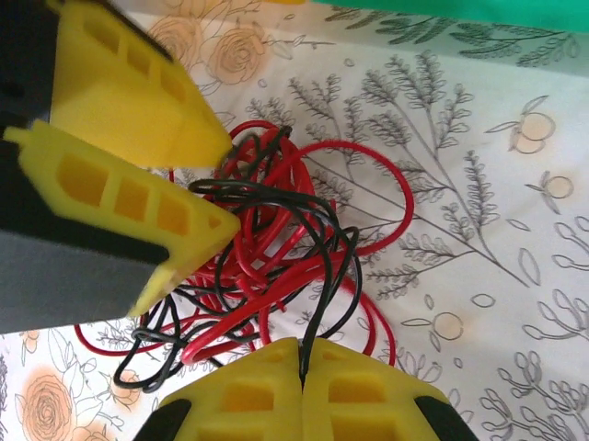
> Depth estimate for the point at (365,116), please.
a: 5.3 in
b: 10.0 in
a
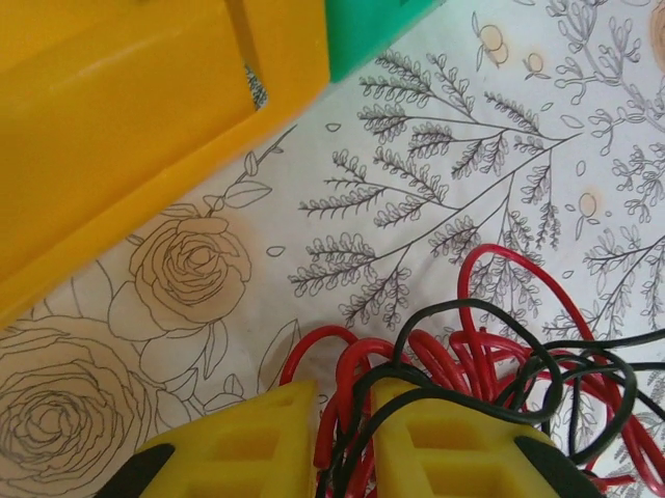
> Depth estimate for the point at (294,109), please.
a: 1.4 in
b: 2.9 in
b
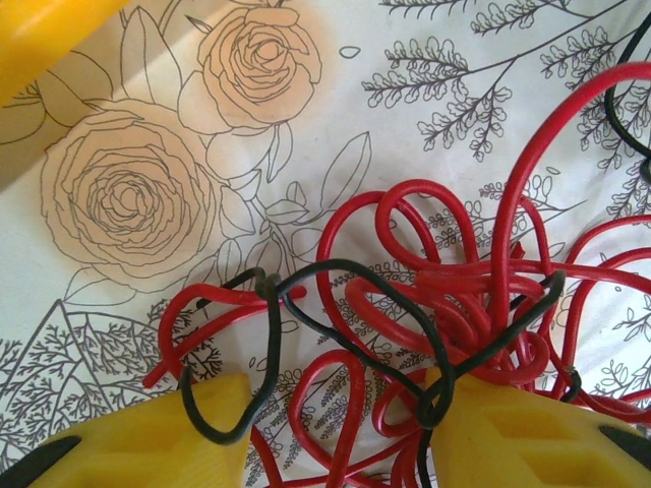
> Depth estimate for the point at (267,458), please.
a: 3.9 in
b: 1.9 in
a
